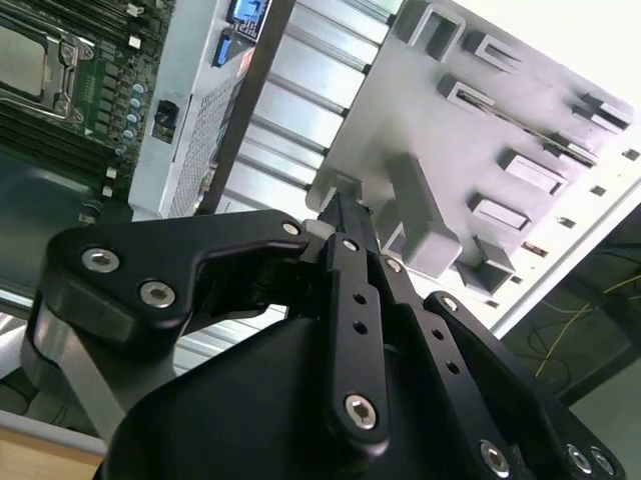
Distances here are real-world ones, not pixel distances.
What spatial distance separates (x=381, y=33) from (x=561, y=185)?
0.678ft

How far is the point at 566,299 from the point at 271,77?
1.534 m

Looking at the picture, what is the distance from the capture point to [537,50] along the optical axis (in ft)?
1.000

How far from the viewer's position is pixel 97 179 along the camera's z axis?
1.194ft

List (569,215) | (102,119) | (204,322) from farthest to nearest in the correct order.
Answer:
(569,215) → (102,119) → (204,322)

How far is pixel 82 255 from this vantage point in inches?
2.87

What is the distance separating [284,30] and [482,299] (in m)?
0.346

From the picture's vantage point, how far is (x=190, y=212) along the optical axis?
333mm

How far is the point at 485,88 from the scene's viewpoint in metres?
0.322

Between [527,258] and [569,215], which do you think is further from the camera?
[527,258]

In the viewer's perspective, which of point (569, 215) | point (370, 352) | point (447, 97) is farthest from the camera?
point (569, 215)

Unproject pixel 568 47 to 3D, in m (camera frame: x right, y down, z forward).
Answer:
(0.197, -0.150, 0.310)

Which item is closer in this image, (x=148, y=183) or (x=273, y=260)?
(x=273, y=260)

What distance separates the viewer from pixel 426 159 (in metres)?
0.357

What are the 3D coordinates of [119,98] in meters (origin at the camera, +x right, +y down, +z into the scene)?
(-0.164, -0.114, 0.325)

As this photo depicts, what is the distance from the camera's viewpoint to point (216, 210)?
403 millimetres

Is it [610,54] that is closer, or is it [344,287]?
[344,287]

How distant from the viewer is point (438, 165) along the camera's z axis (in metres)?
0.359

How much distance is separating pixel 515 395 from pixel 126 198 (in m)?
0.368

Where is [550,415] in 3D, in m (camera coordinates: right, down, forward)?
(0.052, 0.041, 0.089)

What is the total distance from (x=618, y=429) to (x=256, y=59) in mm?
2036

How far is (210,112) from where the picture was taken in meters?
0.238

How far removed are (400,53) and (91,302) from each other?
0.309m
